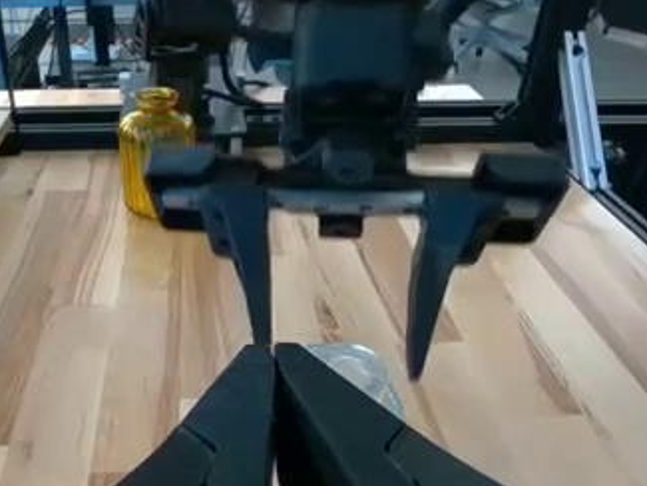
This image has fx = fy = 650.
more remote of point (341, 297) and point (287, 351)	Point (341, 297)
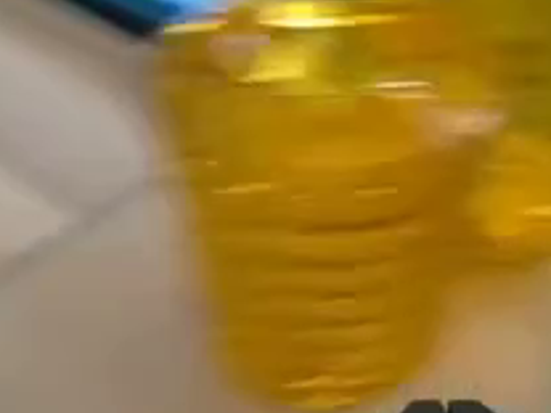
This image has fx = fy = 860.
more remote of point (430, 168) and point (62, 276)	Point (62, 276)
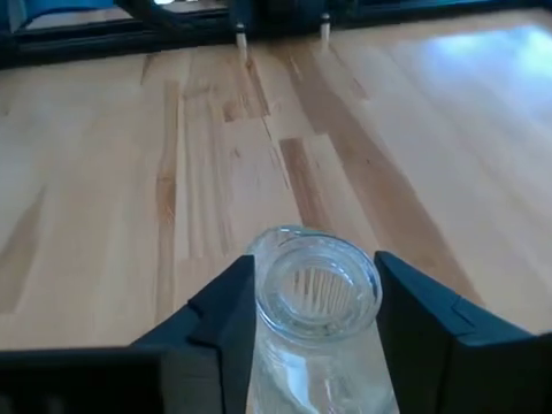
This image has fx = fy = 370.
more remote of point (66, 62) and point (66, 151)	Point (66, 62)
